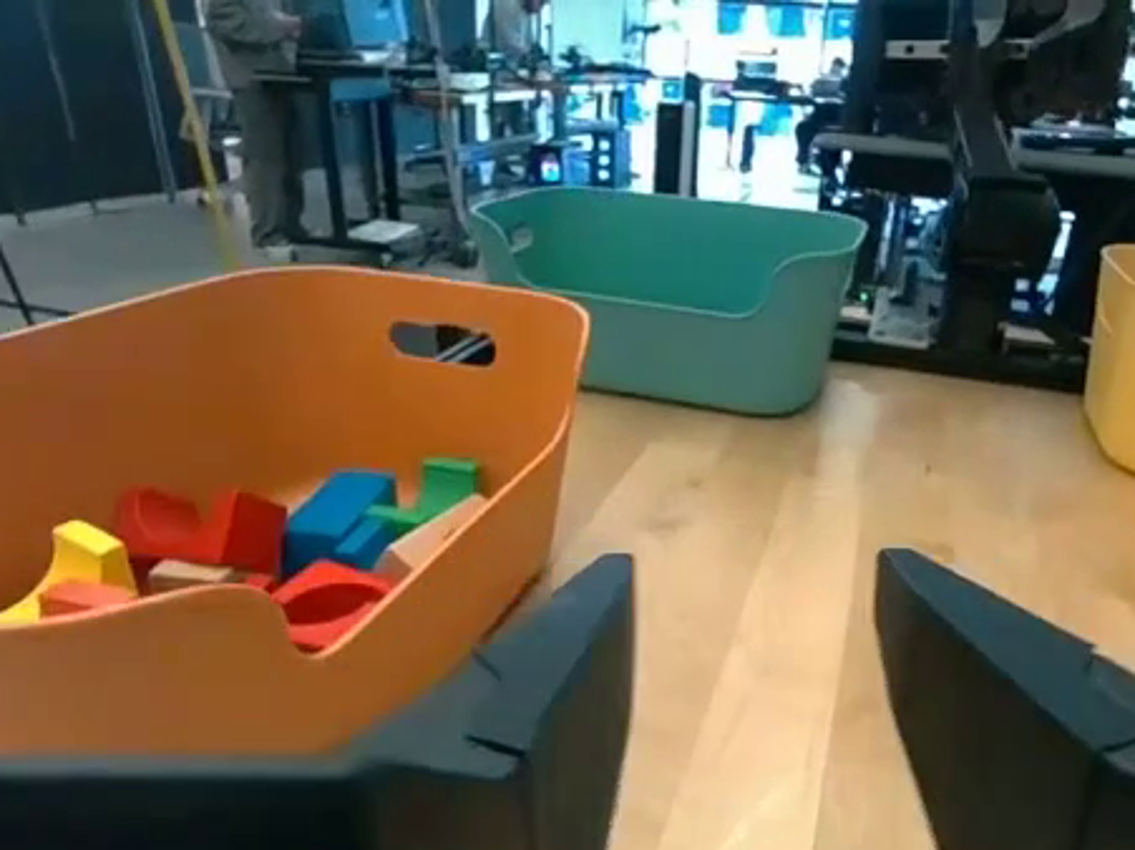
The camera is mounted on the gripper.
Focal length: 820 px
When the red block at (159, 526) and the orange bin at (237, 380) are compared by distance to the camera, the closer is the red block.
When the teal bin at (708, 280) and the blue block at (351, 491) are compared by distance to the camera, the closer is the blue block.
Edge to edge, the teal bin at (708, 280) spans 24 centimeters.
